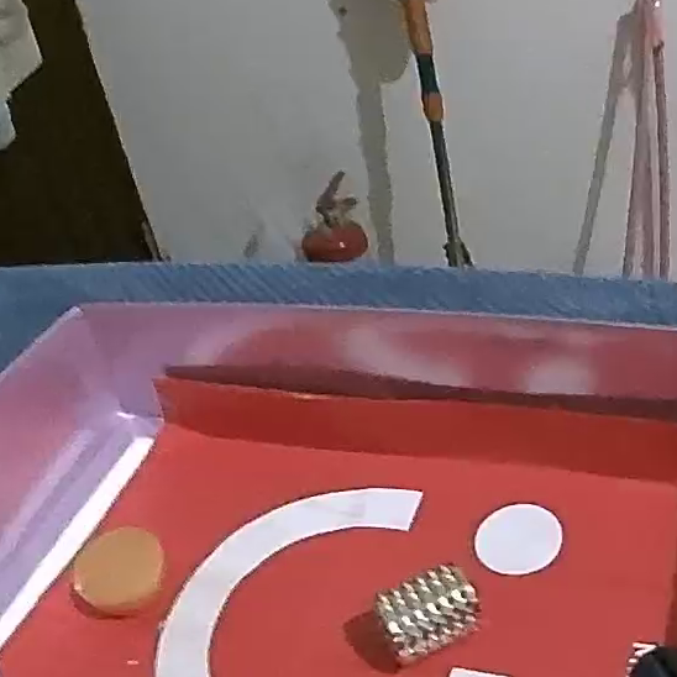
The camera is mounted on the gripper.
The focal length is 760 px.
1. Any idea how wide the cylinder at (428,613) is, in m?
0.034 m
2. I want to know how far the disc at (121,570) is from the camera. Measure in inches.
11.3 in
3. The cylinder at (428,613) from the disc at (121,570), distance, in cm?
12.3 cm
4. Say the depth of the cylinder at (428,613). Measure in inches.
9.2 in
